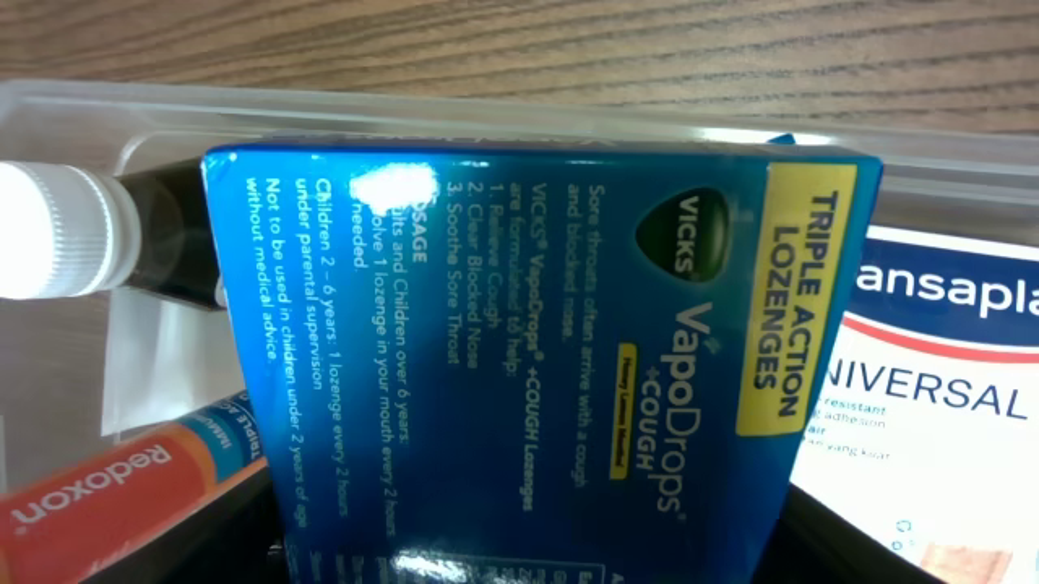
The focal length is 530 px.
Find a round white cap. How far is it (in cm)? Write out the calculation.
Location: (70, 221)
Edges: (70, 167), (70, 296)
Apparent size = 296 - 167 = 129 px
True size ≈ 2.9 cm
Depth = focal length × true size / apparent size = 530 × 2.9 / 129 = 11.9 cm
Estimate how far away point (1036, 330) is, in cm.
12.4
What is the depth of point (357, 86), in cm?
21.3
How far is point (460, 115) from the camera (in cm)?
20.4
